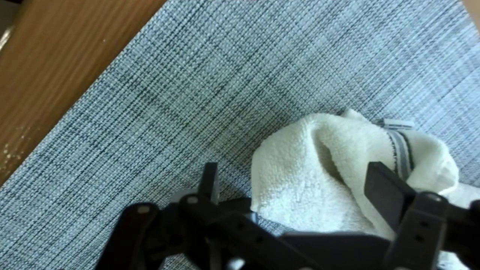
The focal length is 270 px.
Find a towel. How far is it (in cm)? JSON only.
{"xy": [310, 160], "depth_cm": 19.1}
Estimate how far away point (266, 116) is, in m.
0.220
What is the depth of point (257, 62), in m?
0.205
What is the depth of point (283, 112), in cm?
22.0
